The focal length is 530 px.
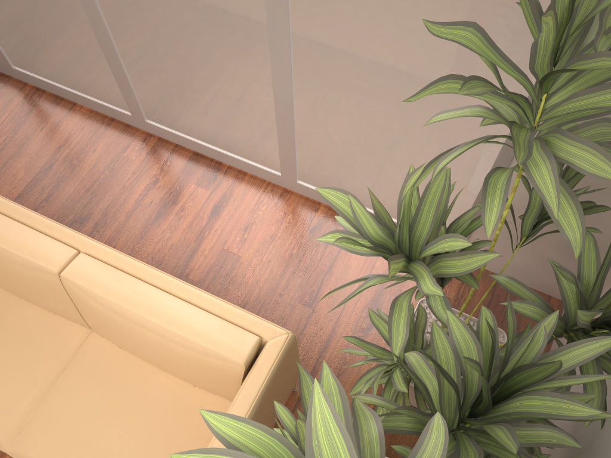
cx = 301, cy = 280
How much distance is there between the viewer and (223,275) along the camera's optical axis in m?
2.88

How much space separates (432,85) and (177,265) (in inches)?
78.3

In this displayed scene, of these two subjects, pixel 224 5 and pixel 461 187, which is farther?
pixel 461 187

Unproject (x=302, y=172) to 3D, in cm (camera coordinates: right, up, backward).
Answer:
(0, 59, -287)

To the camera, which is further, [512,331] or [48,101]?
[48,101]

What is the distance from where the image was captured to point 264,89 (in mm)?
2422

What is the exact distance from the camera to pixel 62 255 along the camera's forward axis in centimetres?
201

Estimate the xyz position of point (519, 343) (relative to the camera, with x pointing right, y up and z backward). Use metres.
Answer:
(0.53, -0.15, -1.29)

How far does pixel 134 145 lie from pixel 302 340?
163 cm

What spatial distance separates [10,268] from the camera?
208cm

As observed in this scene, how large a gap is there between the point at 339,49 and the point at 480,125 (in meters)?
0.68

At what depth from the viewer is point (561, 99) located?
4.00ft

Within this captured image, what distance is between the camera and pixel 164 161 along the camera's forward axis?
320 centimetres

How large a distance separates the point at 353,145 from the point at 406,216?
116 centimetres

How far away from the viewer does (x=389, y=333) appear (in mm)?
1442

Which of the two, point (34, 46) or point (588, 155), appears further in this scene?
point (34, 46)

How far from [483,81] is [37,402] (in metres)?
2.07

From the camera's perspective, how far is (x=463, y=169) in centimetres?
227

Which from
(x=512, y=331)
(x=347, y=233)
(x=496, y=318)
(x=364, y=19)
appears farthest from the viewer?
(x=496, y=318)

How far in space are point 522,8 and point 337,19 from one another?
36.8 inches

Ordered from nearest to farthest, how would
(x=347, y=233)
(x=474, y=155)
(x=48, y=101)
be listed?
1. (x=347, y=233)
2. (x=474, y=155)
3. (x=48, y=101)

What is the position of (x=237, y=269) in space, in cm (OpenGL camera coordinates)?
(-35, 6, -289)

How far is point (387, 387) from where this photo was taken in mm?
1999
